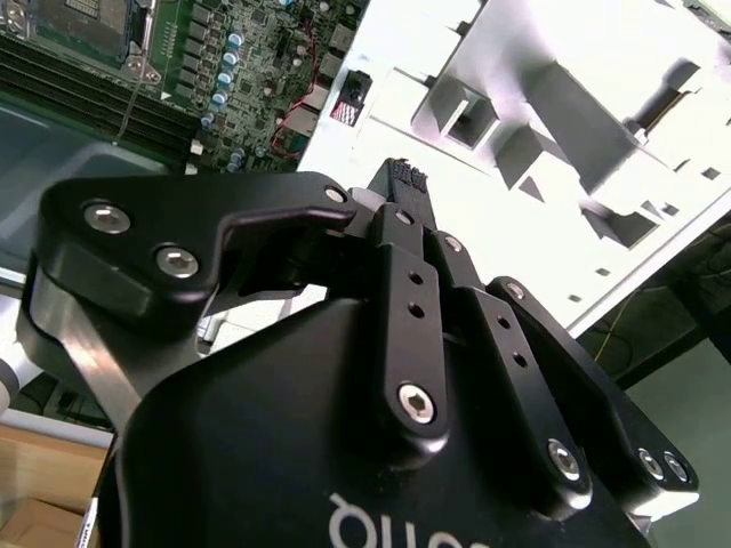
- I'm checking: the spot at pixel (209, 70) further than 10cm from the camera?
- yes
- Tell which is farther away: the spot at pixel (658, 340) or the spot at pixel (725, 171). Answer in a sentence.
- In this photo, of the spot at pixel (658, 340) and the spot at pixel (725, 171), the more distant one is the spot at pixel (658, 340).
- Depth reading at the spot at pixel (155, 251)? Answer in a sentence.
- From the viewpoint of this photo, the spot at pixel (155, 251) is 7.3cm away.
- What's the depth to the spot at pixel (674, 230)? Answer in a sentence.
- By my estimate, the spot at pixel (674, 230) is 40.3cm from the camera.
